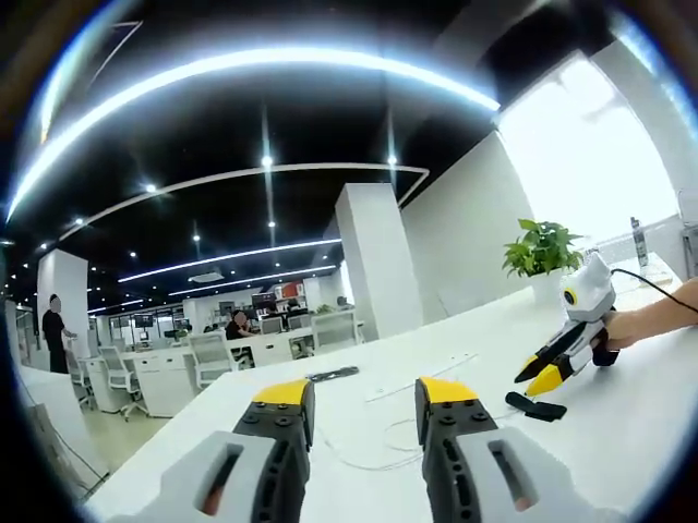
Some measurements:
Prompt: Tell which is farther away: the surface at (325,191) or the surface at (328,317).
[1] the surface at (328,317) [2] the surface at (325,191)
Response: 2

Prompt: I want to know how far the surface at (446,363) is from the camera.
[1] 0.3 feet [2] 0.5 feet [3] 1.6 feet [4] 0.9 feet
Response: 3

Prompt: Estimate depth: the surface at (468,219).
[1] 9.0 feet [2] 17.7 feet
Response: 1

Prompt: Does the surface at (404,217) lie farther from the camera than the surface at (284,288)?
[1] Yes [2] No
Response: 2

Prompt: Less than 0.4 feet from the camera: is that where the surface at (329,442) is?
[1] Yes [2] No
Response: 2

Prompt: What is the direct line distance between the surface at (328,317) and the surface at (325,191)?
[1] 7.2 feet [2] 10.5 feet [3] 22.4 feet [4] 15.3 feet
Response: 1

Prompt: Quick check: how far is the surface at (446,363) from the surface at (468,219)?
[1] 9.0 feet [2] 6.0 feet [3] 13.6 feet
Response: 1

